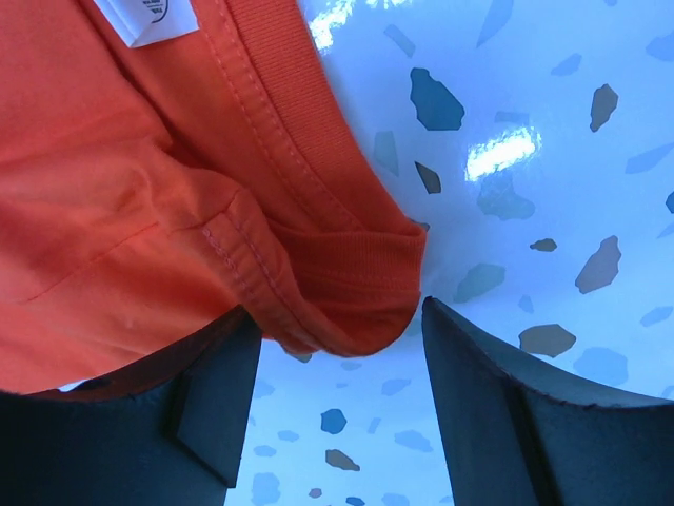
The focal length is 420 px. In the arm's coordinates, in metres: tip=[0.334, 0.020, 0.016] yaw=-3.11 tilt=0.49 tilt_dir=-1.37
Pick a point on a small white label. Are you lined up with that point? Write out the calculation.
Small white label: at (143, 21)
Where the gripper would land: (341, 309)
Gap right in the picture ≈ -0.052 m
Gap up in the picture ≈ 0.091 m
Picture right, in the arm's axes = (cos(yaw), sin(yaw)) = (cos(-3.11), sin(-3.11)) = (-1.000, -0.032)
Picture up, in the arm's axes = (-sin(yaw), cos(yaw)) = (0.032, -1.000)
Move = gap right × picture right + gap up × picture up = -0.052 × (-1.000, -0.032) + 0.091 × (0.032, -1.000) = (0.055, -0.089) m
Target = tip + move = (0.334, 0.020) + (0.055, -0.089) = (0.389, -0.069) m
Length of the move = √(0.055² + (-0.089)²) = 0.105 m
Lined up (within 0.02 m)? 0.105 ≥ 0.02, so no
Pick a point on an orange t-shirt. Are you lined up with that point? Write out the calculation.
Orange t-shirt: at (187, 179)
Where the gripper would land: (341, 309)
Gap right in the picture ≈ -0.040 m
Gap up in the picture ≈ 0.050 m
Picture right, in the arm's axes = (cos(yaw), sin(yaw)) = (cos(-3.11), sin(-3.11)) = (-1.000, -0.032)
Picture up, in the arm's axes = (-sin(yaw), cos(yaw)) = (0.032, -1.000)
Move = gap right × picture right + gap up × picture up = -0.040 × (-1.000, -0.032) + 0.050 × (0.032, -1.000) = (0.042, -0.049) m
Target = tip + move = (0.334, 0.020) + (0.042, -0.049) = (0.376, -0.029) m
Length of the move = √(0.042² + (-0.049)²) = 0.065 m
Lined up (within 0.02 m)? 0.065 ≥ 0.02, so no
